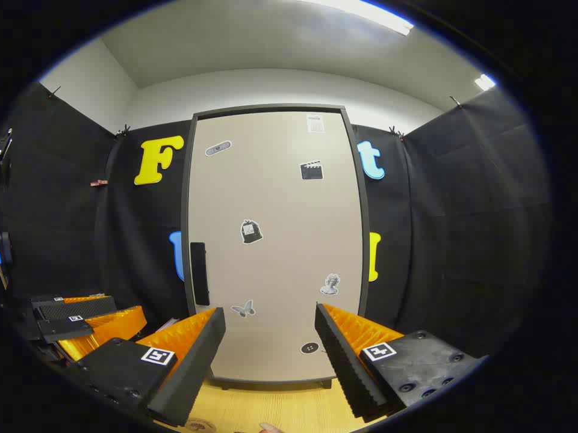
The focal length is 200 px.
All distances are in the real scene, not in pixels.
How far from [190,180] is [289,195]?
223 millimetres

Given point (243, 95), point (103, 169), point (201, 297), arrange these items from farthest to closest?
point (243, 95) > point (103, 169) > point (201, 297)

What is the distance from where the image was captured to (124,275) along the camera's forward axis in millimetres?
678

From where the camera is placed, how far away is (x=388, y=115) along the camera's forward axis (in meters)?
1.235

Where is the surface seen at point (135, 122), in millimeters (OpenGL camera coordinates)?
(-1015, 760, -857)

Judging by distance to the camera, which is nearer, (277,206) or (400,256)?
(277,206)

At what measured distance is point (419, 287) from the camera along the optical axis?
86.9 cm

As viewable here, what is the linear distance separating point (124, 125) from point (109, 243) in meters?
0.918

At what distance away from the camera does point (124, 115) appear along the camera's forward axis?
32.71 inches

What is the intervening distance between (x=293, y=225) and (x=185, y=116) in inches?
44.34

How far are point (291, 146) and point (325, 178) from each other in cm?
10.9

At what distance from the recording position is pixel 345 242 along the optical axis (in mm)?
377

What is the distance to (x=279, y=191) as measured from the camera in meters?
0.386

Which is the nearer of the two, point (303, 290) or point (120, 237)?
point (303, 290)

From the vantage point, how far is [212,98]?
100.1 centimetres

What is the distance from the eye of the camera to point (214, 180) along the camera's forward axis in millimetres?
386

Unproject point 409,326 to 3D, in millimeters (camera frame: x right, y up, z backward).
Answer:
(776, -745, -835)

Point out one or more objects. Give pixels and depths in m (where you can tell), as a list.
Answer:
- dark vertical handle [200, 273]: 0.349 m
- wooden tabletop [287, 409]
